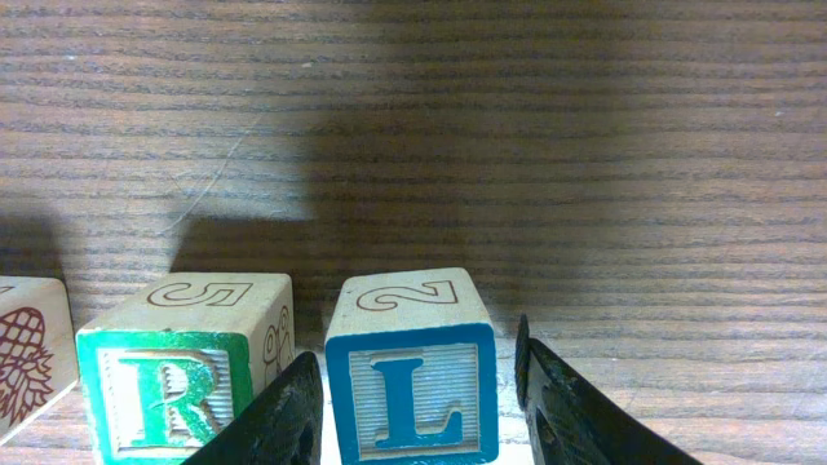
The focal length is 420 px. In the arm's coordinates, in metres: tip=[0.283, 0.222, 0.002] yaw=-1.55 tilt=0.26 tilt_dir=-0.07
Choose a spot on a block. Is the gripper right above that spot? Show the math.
Block: pixel (408, 342)
Spot straight below the gripper: (408, 384)
Error right in the picture ≈ -0.001 m
Error up in the picture ≈ 0.018 m
Picture right, in the arm's axes = (cos(yaw), sin(yaw)) = (cos(-1.55), sin(-1.55)) = (0.021, -1.000)
Picture up, in the arm's axes = (-sin(yaw), cos(yaw)) = (1.000, 0.021)
Move = error right · picture right + error up · picture up = -0.001 · (0.021, -1.000) + 0.018 · (1.000, 0.021) = (0.018, 0.001) m
Goal = tip + move = (0.283, 0.222) + (0.018, 0.001) = (0.301, 0.223) m
Length of the move = √(0.018² + 0.001²) = 0.018 m
Lined up (within 0.02 m)? 0.018 < 0.02, so yes
